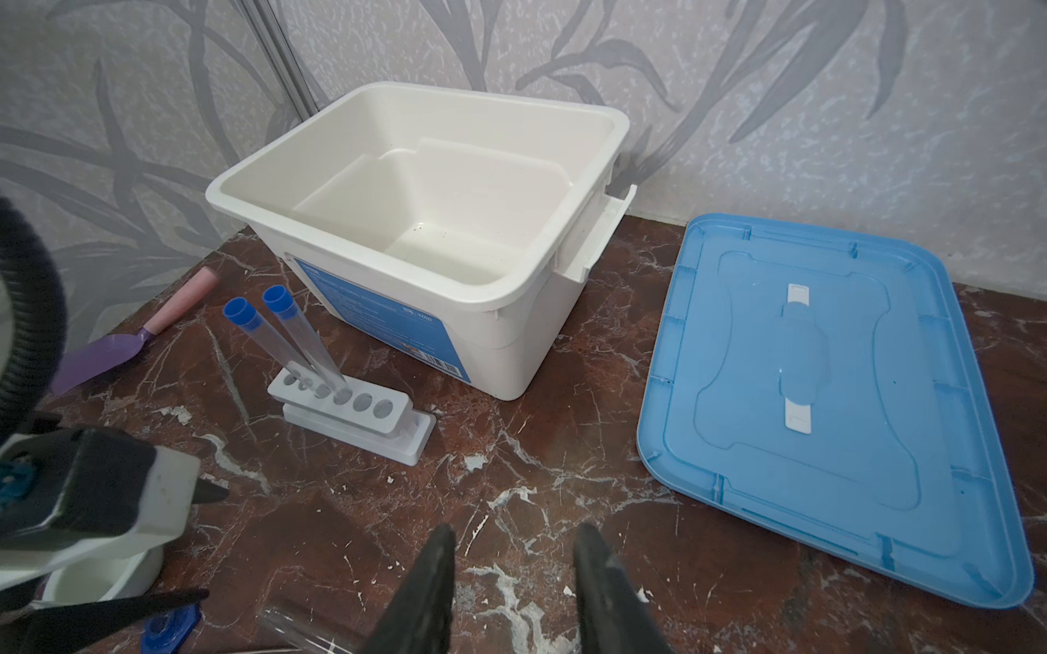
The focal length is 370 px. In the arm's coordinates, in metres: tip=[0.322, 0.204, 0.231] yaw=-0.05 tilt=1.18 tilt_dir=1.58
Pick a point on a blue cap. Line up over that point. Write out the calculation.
Blue cap: at (278, 298)
Spot straight below the gripper: (549, 620)
Error right in the picture ≈ -0.161 m
Error up in the picture ≈ 0.153 m
Picture right, in the arm's axes = (cos(yaw), sin(yaw)) = (cos(-0.05), sin(-0.05)) = (0.999, -0.050)
Picture up, in the arm's axes = (-sin(yaw), cos(yaw)) = (0.050, 0.999)
Move = error right * picture right + error up * picture up = -0.161 * (0.999, -0.050) + 0.153 * (0.050, 0.999) = (-0.153, 0.161) m
New position = tip + move = (0.322, 0.204) + (-0.153, 0.161) = (0.169, 0.365) m
Distance to move = sqrt((-0.153)^2 + 0.161^2) = 0.222 m
Lined up already (within 0.02 m)? 0.222 >= 0.02, so no
